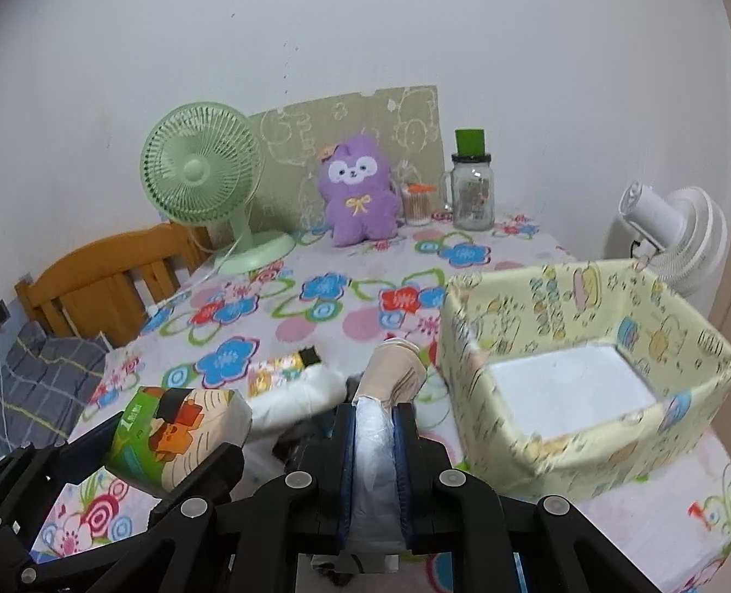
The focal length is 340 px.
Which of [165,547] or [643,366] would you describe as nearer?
[165,547]

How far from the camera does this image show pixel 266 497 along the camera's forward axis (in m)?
0.065

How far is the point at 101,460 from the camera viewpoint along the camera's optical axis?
0.114m

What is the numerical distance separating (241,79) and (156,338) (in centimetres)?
54.3

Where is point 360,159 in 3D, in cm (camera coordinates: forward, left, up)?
(60.3, 1.1, 26.2)

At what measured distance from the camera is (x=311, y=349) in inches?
12.72

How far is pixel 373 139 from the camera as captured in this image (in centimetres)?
64.3

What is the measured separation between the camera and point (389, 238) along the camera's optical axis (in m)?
0.607

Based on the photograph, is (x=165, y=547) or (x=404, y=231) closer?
(x=165, y=547)

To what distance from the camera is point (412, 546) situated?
0.195ft

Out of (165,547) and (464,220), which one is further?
(464,220)

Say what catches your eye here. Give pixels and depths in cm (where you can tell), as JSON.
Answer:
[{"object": "white fan", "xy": [676, 239]}, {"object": "yellow patterned box", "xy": [583, 447], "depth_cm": 11.1}, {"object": "beige roll", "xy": [392, 376], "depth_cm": 12.5}, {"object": "small yellow packet", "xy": [288, 368], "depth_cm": 30.5}]

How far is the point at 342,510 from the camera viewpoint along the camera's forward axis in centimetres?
6.6

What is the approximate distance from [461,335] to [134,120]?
864 mm

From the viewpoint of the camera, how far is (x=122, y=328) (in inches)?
33.34

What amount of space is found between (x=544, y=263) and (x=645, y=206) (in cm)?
35.1

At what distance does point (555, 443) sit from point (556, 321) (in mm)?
171

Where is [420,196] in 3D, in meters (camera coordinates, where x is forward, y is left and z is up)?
(0.612, -0.102, 0.190)
